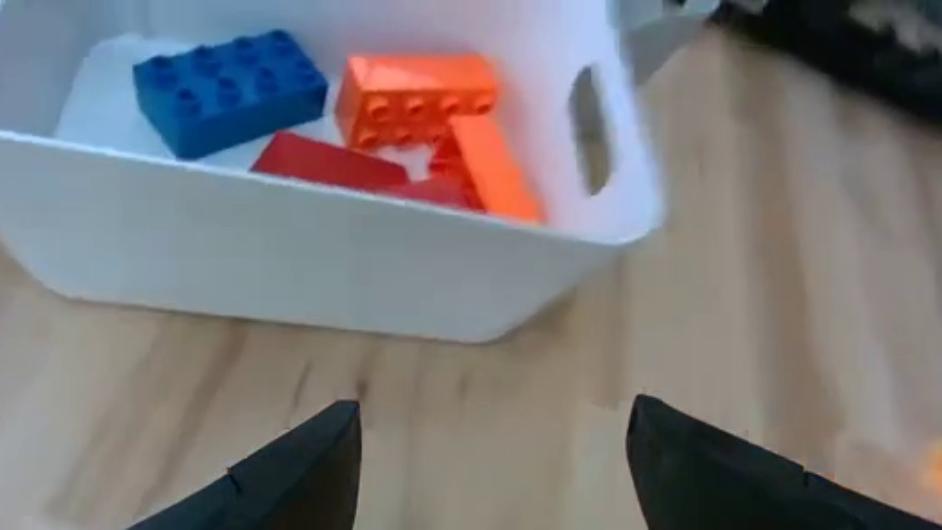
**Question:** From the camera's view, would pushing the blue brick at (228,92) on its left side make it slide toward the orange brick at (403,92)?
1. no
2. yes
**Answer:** 2

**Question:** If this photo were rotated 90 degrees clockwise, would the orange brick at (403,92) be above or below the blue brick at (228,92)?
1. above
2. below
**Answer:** 2

